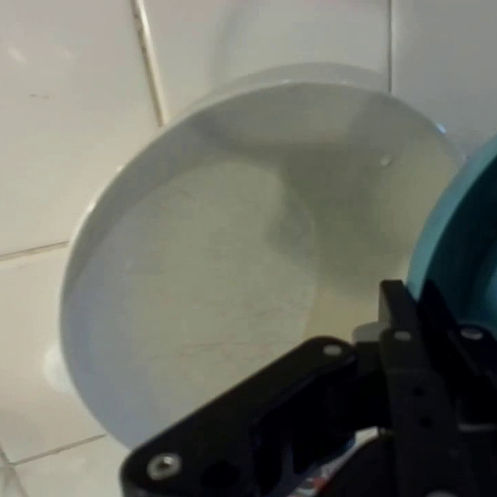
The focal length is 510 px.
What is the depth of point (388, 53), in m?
0.243
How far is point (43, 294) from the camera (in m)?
0.228
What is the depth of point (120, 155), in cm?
21.6
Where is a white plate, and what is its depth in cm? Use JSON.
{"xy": [250, 226], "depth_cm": 24.5}
